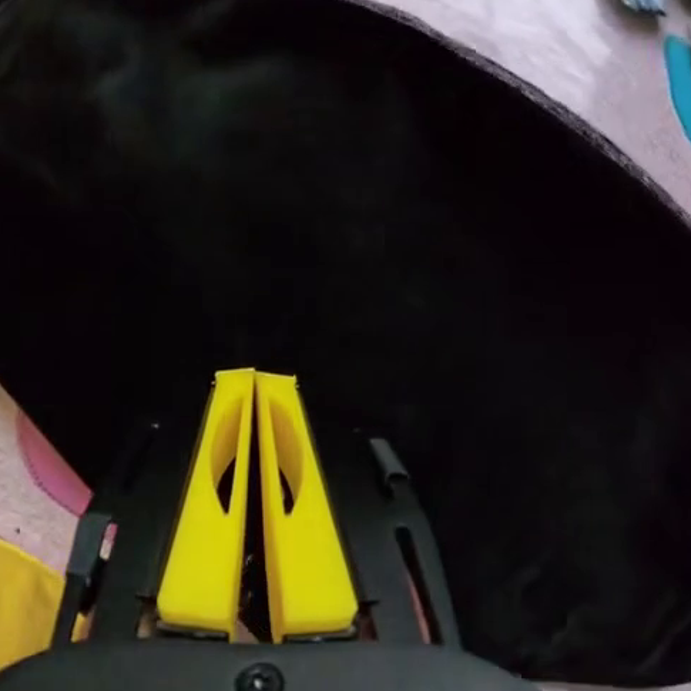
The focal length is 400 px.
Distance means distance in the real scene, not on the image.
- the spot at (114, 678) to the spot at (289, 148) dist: 21 centimetres
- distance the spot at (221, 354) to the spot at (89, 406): 8 centimetres
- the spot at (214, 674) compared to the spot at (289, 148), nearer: the spot at (214, 674)
